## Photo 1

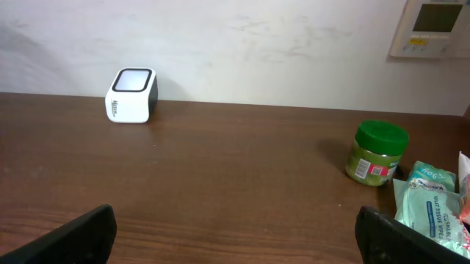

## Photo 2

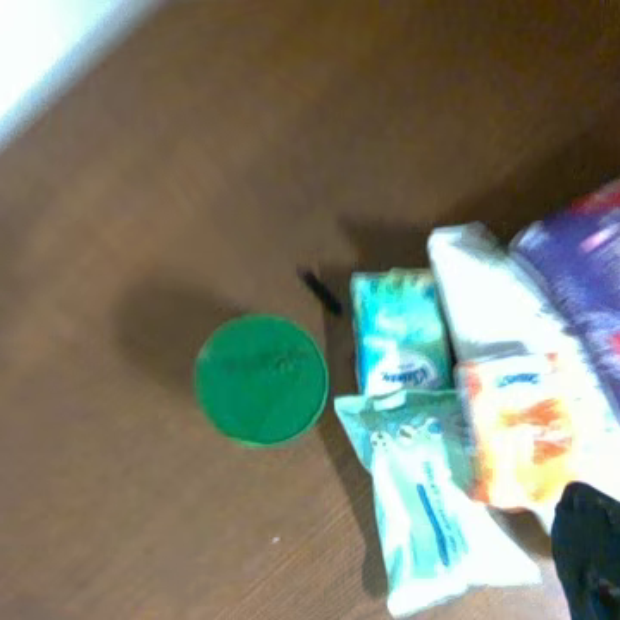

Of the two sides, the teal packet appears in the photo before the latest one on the right.
